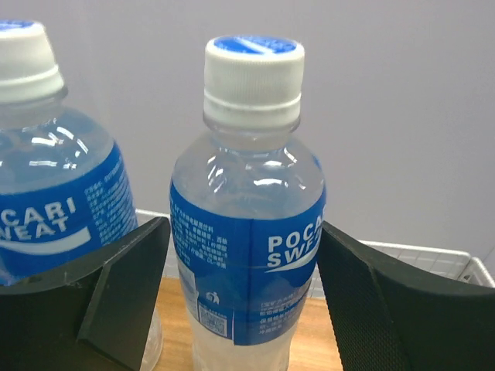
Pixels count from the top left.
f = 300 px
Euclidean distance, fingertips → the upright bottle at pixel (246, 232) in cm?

About 5.3 cm.

